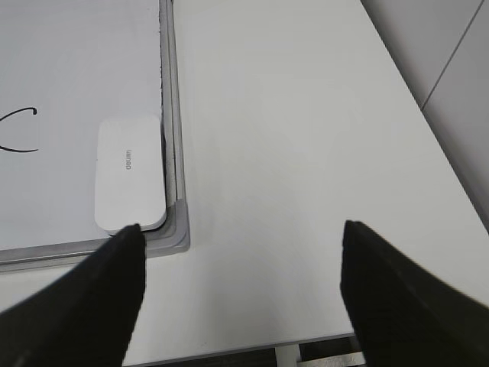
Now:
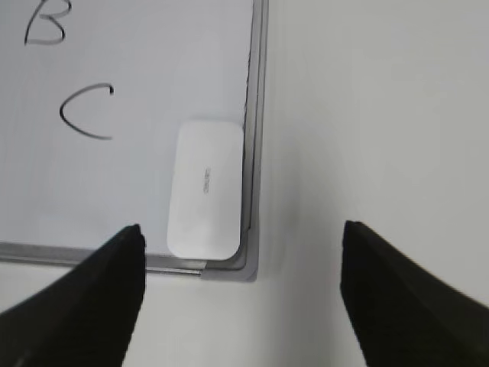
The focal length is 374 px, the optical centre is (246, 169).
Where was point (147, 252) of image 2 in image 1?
[76, 239]
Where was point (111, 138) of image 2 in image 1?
[38, 149]
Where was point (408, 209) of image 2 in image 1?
[319, 168]
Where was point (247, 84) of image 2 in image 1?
[162, 91]
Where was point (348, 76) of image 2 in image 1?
[252, 78]
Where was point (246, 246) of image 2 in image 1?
[175, 216]
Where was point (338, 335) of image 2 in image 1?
[274, 280]
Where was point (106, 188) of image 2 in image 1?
[32, 191]
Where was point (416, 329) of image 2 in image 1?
on the gripper
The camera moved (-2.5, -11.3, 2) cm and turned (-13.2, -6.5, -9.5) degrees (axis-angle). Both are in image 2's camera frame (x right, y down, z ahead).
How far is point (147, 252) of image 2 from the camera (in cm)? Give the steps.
Match in image 1: (76, 239)
Lens distortion: small
Without the rotation = (76, 239) rotated by (13.2, 6.5, 9.5) degrees = (124, 127)
Disparity in y = 127 - 252 = -125 px
Pixels from centre = 127 - 169 = -42 px
Depth = (focal length * move down - pixels from centre * move ahead) / disparity = (374 * (-11.3) - (-42) * 2) / (-125) = (-4226.2 - (-84)) / (-125) = -4142.2 / (-125) = 33.1 cm
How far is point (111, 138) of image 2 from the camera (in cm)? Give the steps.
Match in image 1: (38, 149)
Lens distortion: small
Without the rotation = (38, 149) rotated by (13.2, 6.5, 9.5) degrees = (95, 33)
Disparity in y = 33 - 138 = -105 px
Pixels from centre = 33 - 169 = -136 px
Depth = (focal length * move down - pixels from centre * move ahead) / disparity = (374 * (-11.3) - (-136) * 2) / (-105) = (-4226.2 - (-272)) / (-105) = -3954.2 / (-105) = 37.7 cm
